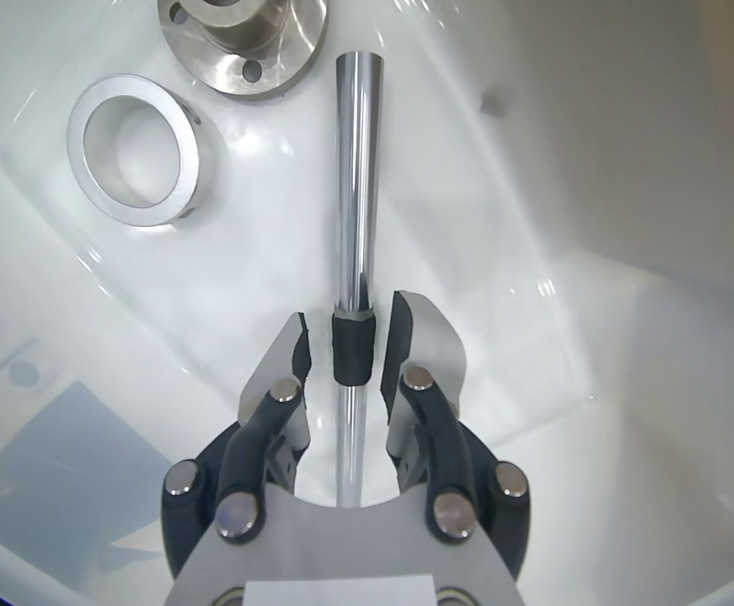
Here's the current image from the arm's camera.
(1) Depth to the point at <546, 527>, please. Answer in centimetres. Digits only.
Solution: 21
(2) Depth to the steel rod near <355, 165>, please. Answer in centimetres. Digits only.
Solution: 10
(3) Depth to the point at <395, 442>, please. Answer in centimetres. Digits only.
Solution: 9
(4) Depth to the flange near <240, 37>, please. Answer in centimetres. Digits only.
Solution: 8
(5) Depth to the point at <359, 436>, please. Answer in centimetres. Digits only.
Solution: 16
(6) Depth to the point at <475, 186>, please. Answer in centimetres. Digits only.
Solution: 12
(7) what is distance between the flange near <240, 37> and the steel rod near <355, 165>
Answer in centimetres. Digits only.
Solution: 5
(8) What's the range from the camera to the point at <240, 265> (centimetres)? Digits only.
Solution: 13
